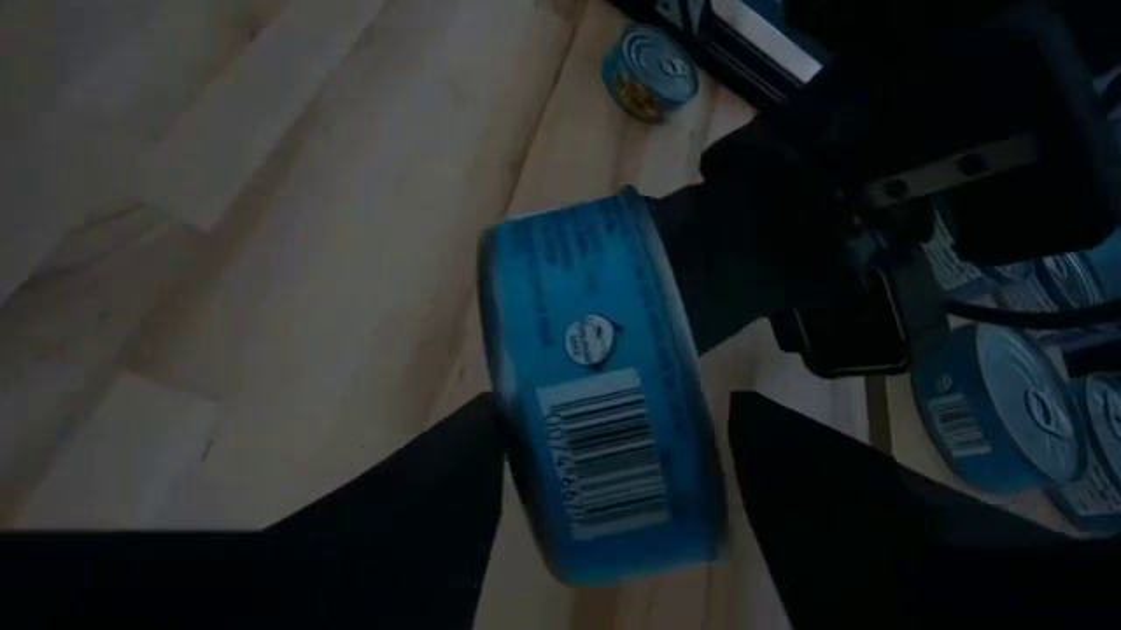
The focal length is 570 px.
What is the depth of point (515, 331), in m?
0.099
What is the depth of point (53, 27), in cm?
29.0
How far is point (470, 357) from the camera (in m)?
0.334
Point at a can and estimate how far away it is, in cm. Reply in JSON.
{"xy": [585, 324], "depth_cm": 9.7}
